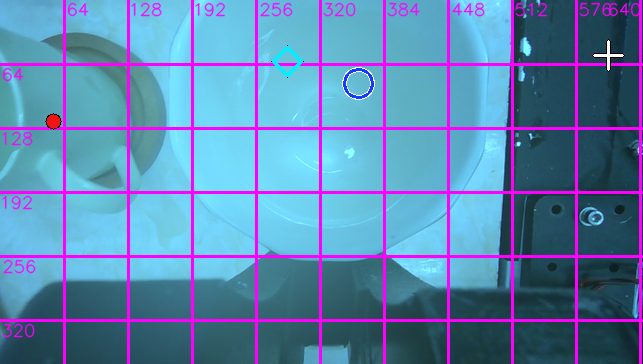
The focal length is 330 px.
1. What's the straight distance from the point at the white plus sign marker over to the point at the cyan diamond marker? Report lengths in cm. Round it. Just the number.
22
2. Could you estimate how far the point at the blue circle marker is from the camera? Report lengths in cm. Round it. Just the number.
13
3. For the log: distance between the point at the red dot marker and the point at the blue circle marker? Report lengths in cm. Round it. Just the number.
15
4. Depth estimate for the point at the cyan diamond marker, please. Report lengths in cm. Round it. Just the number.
12
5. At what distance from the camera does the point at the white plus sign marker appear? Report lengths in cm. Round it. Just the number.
21
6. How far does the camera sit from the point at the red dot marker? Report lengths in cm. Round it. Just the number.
16
